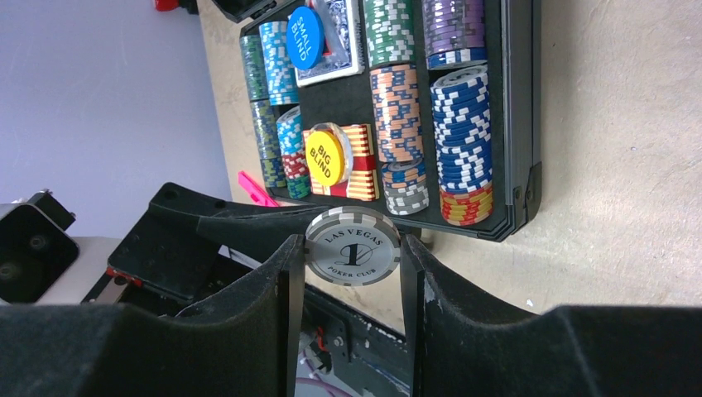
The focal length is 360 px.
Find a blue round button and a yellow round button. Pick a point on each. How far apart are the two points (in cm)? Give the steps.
Blue round button: pixel (305, 29), depth ≈ 29.5 cm
Yellow round button: pixel (325, 163), depth ≈ 31.8 cm
Difference in the image plane ≈ 10.9 cm
Depth difference = 31.8 - 29.5 = 2.3 cm
Total distance = √(difference in the image plane² + depth difference²) = √(10.9² + 2.3²) = 11.1 cm
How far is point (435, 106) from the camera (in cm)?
23.3
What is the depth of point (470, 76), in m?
0.22
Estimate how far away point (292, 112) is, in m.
0.39
